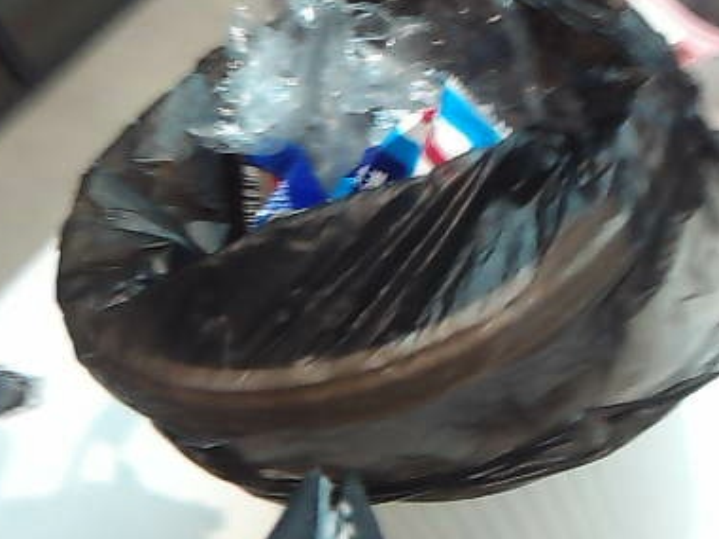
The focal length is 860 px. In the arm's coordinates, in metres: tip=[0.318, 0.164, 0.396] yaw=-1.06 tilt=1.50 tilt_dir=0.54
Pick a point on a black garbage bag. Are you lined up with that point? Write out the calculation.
Black garbage bag: pixel (468, 328)
Spot straight below the gripper: below the image
Gap right in the image ≈ -0.011 m
Gap up in the image ≈ 0.113 m
Image right, in the arm's axes = (cos(yaw), sin(yaw)) = (cos(-1.06), sin(-1.06)) = (0.489, -0.872)
Image up, in the arm's axes = (-sin(yaw), cos(yaw)) = (0.872, 0.489)
Move = gap right × image right + gap up × image up = -0.011 × (0.489, -0.872) + 0.113 × (0.872, 0.489) = (0.093, 0.065) m
Target = tip + move = (0.318, 0.164) + (0.093, 0.065) = (0.411, 0.229) m
Length of the move = √(0.093² + 0.065²) = 0.113 m
Lined up (within 0.02 m)? 0.113 ≥ 0.02, so no
